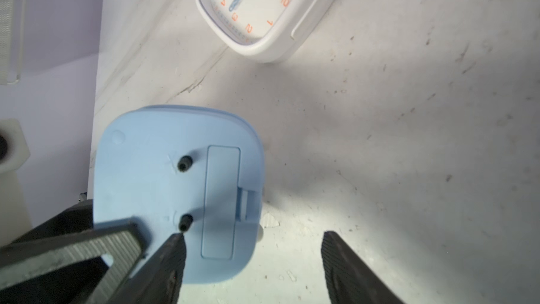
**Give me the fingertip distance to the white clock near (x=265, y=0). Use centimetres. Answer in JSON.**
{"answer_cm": 13.6}

